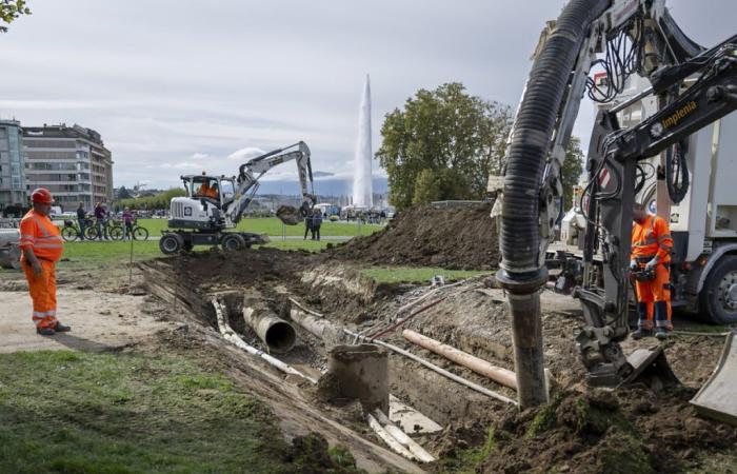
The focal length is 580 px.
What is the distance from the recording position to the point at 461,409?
312 inches

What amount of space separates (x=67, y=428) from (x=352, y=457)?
7.05 feet

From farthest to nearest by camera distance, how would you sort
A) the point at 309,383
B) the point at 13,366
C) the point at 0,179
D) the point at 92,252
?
the point at 0,179 → the point at 92,252 → the point at 309,383 → the point at 13,366

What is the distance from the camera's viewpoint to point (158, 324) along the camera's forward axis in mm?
8555

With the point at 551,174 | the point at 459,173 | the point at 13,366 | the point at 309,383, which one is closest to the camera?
the point at 551,174

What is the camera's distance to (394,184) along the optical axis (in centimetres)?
3922

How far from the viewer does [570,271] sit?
880cm

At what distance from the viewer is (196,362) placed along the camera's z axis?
6.52m

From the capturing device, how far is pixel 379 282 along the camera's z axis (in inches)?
524

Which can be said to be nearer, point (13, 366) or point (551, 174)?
point (551, 174)

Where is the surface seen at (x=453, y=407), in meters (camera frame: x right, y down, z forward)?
(1.19, 2.38, 8.14)

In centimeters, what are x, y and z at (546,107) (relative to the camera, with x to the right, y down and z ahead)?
(136, -98, 441)

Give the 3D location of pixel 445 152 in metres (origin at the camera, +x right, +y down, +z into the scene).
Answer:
(5.18, -5.67, 38.84)

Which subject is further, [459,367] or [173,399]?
[459,367]

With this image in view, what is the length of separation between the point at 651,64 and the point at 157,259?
1487 centimetres

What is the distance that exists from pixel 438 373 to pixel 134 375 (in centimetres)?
465

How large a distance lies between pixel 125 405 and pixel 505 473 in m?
3.23

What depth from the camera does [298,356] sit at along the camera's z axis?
1165 centimetres

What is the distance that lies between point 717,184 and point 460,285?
5290 millimetres

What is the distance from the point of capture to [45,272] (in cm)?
737

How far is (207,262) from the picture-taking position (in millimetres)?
18375

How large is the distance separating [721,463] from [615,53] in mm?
4055

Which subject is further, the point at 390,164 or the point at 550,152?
the point at 390,164
